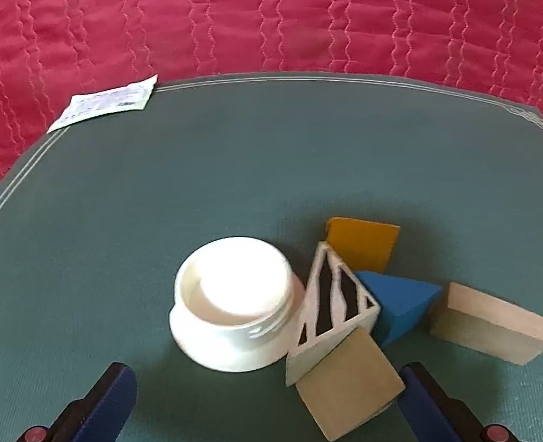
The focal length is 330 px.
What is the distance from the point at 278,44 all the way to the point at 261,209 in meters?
0.347

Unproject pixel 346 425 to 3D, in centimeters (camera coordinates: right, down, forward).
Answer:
(2.7, 7.0, 9.7)

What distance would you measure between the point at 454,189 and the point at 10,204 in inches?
15.17

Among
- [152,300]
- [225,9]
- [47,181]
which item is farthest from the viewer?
[225,9]

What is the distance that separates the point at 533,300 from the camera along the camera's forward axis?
0.474 ft

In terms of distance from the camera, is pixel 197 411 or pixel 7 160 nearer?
pixel 197 411

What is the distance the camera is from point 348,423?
0.097 m

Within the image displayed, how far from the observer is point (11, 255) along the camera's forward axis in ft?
0.621

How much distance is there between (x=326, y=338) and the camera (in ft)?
0.351

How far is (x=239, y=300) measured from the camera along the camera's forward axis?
0.126 m

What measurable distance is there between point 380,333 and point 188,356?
84mm

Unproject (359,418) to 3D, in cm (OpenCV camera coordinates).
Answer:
(3.0, 6.6, 9.4)

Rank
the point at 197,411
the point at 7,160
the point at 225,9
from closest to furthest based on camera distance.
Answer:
the point at 197,411 → the point at 225,9 → the point at 7,160

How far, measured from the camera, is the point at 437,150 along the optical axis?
269 millimetres

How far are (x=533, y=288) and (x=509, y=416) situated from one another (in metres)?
0.088

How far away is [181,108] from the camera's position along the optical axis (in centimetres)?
35.1

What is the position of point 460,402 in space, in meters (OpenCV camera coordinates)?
(0.055, 0.049, 0.072)

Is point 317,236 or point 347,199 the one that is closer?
point 317,236

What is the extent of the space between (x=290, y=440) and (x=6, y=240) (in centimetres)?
25.5

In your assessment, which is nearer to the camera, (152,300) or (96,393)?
(96,393)

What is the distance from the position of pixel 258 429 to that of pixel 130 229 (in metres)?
0.147

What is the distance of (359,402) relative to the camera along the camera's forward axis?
97 millimetres

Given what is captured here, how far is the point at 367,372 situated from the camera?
0.328 ft
